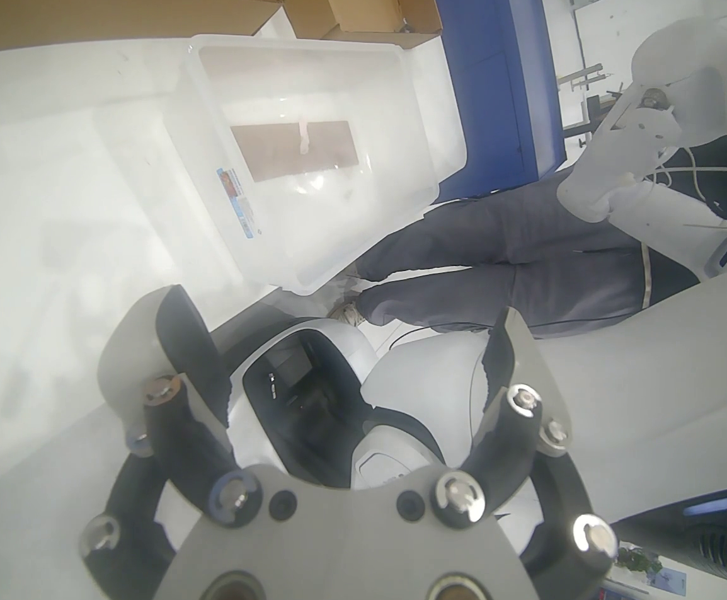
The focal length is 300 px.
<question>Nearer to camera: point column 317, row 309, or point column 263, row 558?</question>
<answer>point column 263, row 558</answer>
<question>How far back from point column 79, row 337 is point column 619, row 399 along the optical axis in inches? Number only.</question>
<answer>4.0</answer>
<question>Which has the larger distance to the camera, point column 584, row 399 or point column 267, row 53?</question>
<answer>point column 584, row 399</answer>
